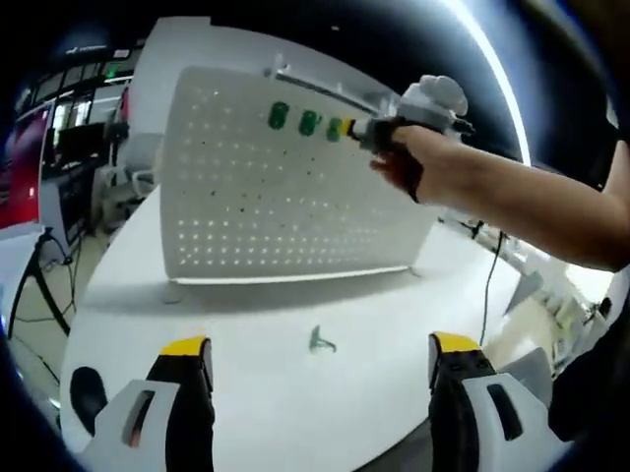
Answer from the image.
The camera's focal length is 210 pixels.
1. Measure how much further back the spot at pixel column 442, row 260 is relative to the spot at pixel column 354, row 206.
~0.416 m
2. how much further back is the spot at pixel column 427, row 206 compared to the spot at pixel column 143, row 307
~0.305 m
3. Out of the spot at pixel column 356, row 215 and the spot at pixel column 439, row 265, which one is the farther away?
the spot at pixel column 439, row 265
